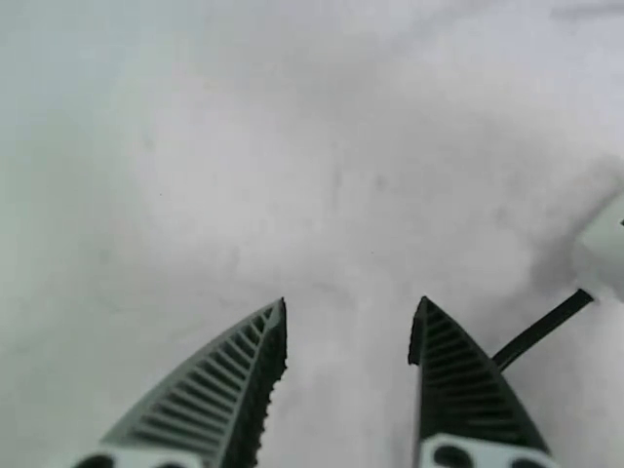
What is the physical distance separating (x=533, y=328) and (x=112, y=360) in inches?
5.92

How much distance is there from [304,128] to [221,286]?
0.068 m

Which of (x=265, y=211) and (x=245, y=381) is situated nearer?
(x=245, y=381)

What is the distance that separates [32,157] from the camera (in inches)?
7.20

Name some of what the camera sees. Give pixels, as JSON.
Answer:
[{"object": "black cord", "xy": [548, 326]}]

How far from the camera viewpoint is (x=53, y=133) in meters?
0.183

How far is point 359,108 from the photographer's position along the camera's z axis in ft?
0.556

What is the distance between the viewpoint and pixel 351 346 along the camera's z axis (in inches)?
6.23

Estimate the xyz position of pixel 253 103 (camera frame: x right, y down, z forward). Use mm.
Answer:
(-19, -49, 174)

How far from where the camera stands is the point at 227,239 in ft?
0.552

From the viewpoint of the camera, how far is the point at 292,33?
17.7cm

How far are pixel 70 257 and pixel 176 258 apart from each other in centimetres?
4.3

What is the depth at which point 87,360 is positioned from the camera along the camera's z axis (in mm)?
168

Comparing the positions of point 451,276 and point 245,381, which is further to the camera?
point 451,276

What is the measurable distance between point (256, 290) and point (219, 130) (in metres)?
0.064

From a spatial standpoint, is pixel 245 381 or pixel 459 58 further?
pixel 459 58

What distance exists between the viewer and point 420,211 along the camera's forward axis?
0.531 ft

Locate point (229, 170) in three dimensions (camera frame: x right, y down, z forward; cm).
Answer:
(-2.8, -2.3, 17.2)
